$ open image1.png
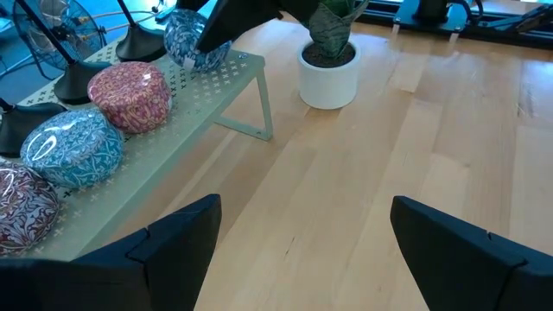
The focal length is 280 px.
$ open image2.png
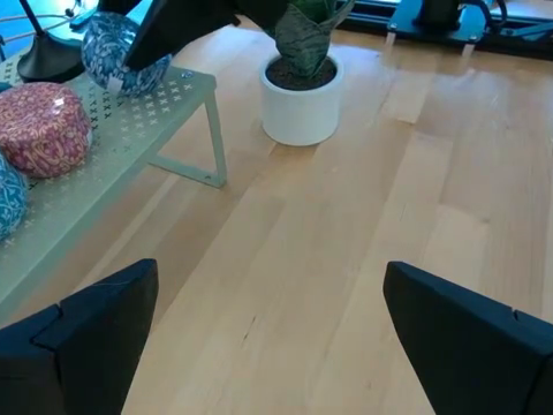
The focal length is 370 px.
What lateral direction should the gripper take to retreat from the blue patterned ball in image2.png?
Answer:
right
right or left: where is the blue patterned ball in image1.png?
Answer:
left
